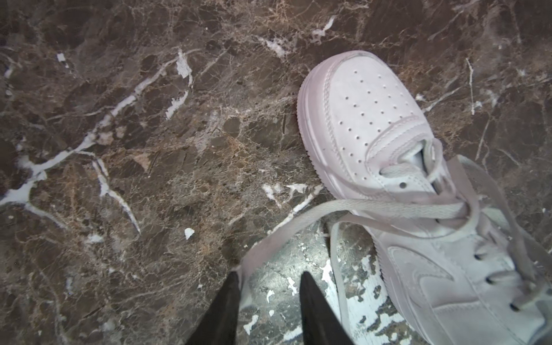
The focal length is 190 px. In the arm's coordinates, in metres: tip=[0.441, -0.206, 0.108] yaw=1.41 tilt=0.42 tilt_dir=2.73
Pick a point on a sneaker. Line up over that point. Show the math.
Sneaker: at (470, 291)
Spot straight below the gripper: (255, 221)
Error right in the image ≈ 0.121 m
Error up in the image ≈ -0.016 m
Image right, in the arm's axes = (cos(yaw), sin(yaw)) = (cos(1.41), sin(1.41)) = (0.160, 0.987)
Image up, in the arm's axes = (-sin(yaw), cos(yaw)) = (-0.987, 0.160)
Move = error right × image right + error up × image up = 0.121 × (0.160, 0.987) + (-0.016) × (-0.987, 0.160) = (0.035, 0.117) m
Target = tip + move = (0.441, -0.206) + (0.035, 0.117) = (0.476, -0.089) m
Length of the move = √(0.035² + 0.117²) = 0.122 m
Lined up before moving (within 0.02 m)? 0.122 ≥ 0.02, so no
